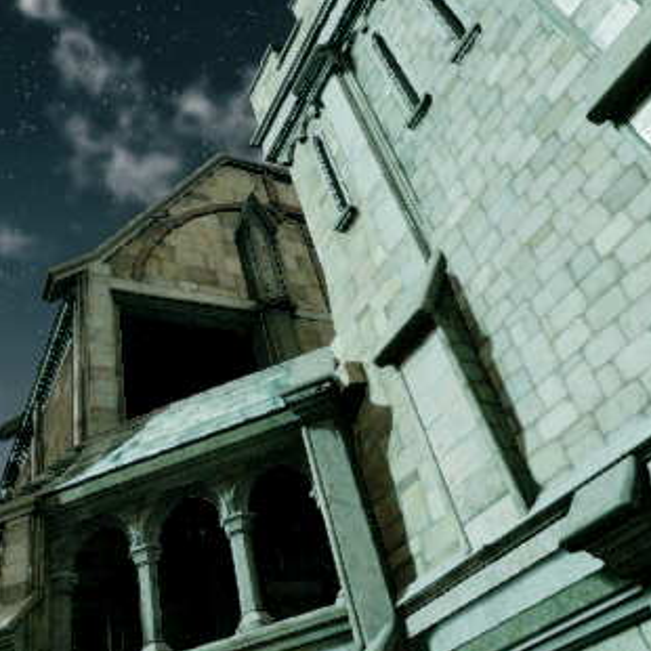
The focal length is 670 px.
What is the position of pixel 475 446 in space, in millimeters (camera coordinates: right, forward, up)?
(1398, 6633, -1133)

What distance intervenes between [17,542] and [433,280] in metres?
6.75

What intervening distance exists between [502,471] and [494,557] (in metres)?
0.76

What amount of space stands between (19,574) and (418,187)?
7.47m

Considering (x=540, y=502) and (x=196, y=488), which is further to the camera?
(x=196, y=488)

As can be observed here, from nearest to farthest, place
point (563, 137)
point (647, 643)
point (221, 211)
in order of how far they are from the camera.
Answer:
point (647, 643) < point (563, 137) < point (221, 211)

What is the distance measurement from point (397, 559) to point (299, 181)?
270 inches

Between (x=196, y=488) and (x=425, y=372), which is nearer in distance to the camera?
(x=425, y=372)

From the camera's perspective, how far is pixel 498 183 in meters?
7.58

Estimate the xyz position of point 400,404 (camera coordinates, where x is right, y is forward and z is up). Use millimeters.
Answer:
(874, 8425, -944)

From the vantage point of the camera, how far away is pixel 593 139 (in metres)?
6.52

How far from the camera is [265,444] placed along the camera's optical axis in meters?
9.30

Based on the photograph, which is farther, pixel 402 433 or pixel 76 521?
pixel 76 521

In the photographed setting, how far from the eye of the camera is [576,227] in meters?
6.50

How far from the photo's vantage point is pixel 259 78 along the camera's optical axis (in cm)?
1375

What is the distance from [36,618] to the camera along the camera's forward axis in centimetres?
866

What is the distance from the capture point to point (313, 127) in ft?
38.9

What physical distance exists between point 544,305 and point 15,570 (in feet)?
25.0

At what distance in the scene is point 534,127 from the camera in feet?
23.8

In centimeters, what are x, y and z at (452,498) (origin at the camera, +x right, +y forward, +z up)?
(121, 681, -168)

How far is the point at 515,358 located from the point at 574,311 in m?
0.79

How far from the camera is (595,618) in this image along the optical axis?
18.6 feet

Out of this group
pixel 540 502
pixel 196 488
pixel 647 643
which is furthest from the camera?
pixel 196 488
